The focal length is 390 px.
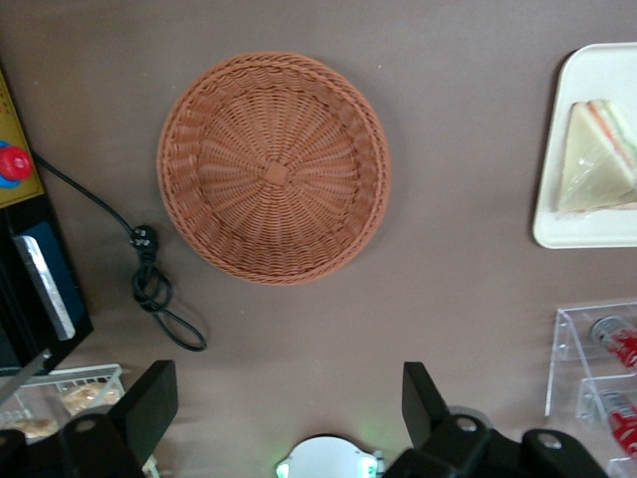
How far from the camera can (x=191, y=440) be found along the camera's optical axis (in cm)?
72.5

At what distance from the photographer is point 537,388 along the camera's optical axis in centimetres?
66.4

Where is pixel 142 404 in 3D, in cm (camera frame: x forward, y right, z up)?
(12.0, -5.6, -5.0)

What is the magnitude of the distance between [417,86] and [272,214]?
0.256 m

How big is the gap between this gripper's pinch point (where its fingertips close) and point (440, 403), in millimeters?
68

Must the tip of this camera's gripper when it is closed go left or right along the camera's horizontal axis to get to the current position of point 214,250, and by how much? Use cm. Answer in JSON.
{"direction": "left", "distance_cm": 13.5}

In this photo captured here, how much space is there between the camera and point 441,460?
0.088 metres

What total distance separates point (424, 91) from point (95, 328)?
2.055ft

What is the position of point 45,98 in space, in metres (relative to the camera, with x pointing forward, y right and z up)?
(0.508, -0.365, 0.194)

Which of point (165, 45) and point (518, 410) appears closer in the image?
point (165, 45)

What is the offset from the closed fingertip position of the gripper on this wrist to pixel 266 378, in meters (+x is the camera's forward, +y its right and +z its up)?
(0.505, -0.083, -0.181)

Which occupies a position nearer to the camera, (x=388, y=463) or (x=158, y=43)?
(x=158, y=43)

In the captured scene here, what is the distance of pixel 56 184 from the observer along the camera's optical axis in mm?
550

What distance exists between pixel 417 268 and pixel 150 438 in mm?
503

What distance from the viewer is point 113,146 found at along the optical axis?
1.737ft

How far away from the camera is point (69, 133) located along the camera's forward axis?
52.4 centimetres

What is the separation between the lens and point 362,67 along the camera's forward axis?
48.7 cm

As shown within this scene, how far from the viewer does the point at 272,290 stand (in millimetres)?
605

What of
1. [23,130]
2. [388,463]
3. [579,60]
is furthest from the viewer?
[388,463]

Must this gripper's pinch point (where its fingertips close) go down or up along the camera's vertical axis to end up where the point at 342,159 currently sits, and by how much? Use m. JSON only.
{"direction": "up", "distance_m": 0.165}

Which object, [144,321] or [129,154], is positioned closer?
[129,154]

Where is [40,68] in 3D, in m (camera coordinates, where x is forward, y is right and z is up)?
(0.496, -0.362, 0.227)

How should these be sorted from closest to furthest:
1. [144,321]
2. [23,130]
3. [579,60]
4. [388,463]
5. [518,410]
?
[579,60] < [23,130] < [144,321] < [518,410] < [388,463]

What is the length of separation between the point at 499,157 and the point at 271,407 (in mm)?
555

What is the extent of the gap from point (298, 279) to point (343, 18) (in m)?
0.335

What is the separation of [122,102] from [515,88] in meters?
0.512

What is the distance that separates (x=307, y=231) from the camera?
0.552 m
